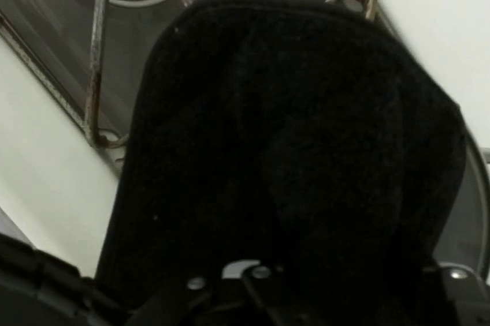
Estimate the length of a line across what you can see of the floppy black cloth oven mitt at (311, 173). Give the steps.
Actual size ≈ 11.8 cm
Edge pixels: (131, 132), (452, 205)
Size in pixels = √((452 - 131)² + (205 - 132)²) = 329 px
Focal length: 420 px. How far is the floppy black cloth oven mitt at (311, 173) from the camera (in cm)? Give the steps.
Distance from the camera = focal length · actual size / size in pixels = 420 · 11.8 / 329 = 15.1 cm
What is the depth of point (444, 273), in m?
0.120
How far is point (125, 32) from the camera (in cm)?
30.0
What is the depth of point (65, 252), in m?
0.296
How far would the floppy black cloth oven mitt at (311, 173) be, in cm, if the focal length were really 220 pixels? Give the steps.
Distance from the camera = focal length · actual size / size in pixels = 220 · 11.8 / 329 = 7.9 cm
